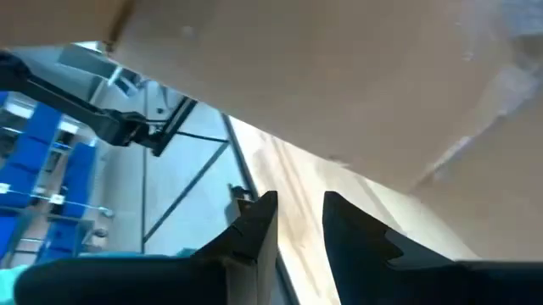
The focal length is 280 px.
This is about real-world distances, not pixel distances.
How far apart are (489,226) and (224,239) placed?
0.234m

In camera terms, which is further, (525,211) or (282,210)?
(282,210)

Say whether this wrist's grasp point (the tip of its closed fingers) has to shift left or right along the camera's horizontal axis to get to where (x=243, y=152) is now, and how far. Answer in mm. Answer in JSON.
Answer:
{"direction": "left", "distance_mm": 61}

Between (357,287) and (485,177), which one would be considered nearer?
(357,287)

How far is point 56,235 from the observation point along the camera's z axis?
2910 millimetres

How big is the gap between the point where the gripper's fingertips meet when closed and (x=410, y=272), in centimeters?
6.1

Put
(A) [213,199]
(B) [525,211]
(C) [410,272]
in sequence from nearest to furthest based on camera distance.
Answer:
(C) [410,272] → (B) [525,211] → (A) [213,199]

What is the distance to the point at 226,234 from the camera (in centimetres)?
6.9

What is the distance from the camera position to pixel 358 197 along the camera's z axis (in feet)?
0.983

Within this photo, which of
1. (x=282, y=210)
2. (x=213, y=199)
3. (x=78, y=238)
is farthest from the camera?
(x=78, y=238)

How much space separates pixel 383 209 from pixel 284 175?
6.01 inches

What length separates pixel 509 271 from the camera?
0.114 feet

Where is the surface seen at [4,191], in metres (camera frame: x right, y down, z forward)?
(-2.595, 0.361, 2.645)

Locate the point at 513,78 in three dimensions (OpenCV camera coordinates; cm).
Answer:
(20.1, -6.4, 22.7)

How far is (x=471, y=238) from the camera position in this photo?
0.217m

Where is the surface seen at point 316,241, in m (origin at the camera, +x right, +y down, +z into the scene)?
(0.051, 0.100, 0.318)

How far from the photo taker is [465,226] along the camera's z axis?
0.222 m

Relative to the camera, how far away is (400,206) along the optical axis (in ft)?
0.869

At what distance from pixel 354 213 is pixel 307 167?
284mm

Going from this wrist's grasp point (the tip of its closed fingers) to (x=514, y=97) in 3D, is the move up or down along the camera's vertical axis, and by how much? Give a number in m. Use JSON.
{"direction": "up", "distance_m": 0.066}

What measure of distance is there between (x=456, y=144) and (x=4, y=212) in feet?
12.017

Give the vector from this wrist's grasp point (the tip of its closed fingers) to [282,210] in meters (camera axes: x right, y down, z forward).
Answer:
(0.004, 0.057, 0.263)

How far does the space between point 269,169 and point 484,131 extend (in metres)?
0.268

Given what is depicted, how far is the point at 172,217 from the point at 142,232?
0.512 meters

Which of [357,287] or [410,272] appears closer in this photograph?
[410,272]

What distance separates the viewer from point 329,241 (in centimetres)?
9.3

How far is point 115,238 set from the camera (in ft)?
9.509
